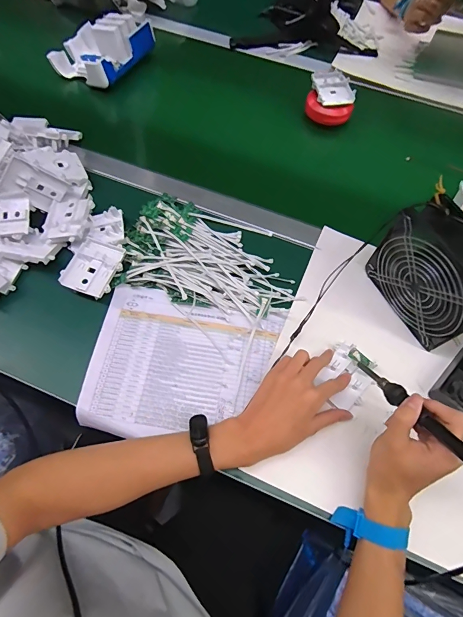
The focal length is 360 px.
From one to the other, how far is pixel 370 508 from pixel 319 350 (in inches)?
7.45

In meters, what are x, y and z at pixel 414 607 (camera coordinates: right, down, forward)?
(0.254, 0.415, 0.494)

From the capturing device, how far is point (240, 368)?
47.2 centimetres

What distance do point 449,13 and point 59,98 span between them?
2.543ft

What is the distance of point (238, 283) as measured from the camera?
508 millimetres

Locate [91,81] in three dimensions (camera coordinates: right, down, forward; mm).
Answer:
(-262, -426, 668)

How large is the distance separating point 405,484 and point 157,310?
36.0 centimetres

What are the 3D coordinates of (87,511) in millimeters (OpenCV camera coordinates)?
(-143, 202, 354)

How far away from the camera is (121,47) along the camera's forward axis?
0.68 m

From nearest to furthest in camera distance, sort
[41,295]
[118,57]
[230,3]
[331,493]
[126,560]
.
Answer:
[331,493] < [126,560] < [41,295] < [118,57] < [230,3]

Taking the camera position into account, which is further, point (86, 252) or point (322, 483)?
point (86, 252)

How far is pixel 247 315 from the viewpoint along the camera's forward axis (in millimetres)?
497

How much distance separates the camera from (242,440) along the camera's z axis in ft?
1.27

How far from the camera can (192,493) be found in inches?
25.97

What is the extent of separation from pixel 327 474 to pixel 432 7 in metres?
0.85

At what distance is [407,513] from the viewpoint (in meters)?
0.37

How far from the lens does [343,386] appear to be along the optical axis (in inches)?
17.64

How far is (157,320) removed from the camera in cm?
49.7

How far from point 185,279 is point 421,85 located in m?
0.64

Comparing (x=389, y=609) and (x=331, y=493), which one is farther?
(x=331, y=493)

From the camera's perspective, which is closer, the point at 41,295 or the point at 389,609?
the point at 389,609

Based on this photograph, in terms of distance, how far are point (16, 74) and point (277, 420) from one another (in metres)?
0.93

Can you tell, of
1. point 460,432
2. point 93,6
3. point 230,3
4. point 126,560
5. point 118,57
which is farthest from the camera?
point 230,3
